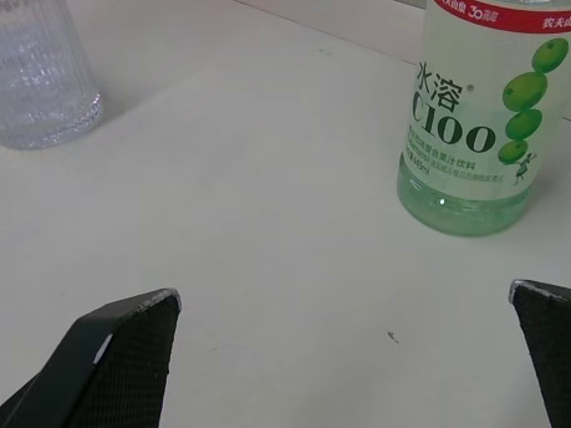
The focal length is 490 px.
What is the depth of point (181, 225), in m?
0.230
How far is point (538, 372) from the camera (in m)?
0.094
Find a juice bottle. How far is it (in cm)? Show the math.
Pixel: (493, 120)
Edges: (415, 82), (564, 107)
Size in the image = sqrt((564 - 415)**2 + (107 - 82)**2) = 151 px
Real size ~ 5.7 cm
Distance from the camera = focal length * real size / size in the image = 490 * 5.7 / 151 = 18.5 cm
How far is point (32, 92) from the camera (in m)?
0.259
